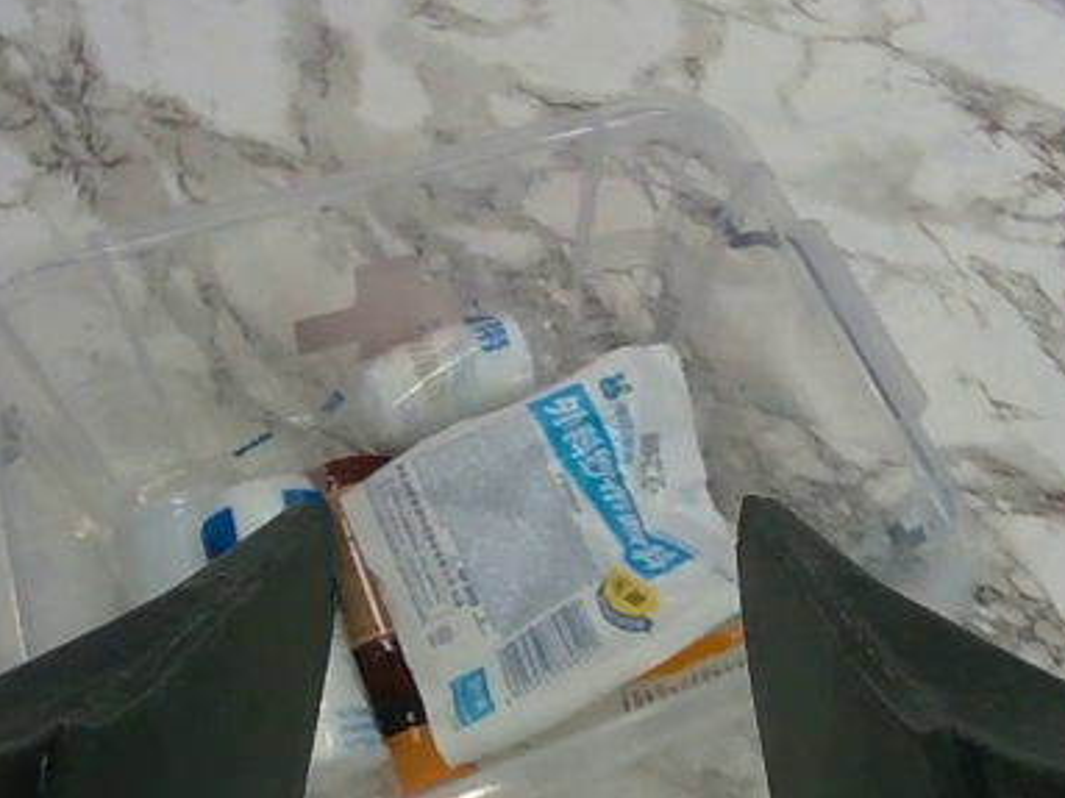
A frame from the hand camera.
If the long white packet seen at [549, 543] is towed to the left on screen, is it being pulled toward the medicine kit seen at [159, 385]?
yes
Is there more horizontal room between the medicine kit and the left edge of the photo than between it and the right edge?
no
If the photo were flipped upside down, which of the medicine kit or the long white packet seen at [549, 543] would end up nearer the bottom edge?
the medicine kit
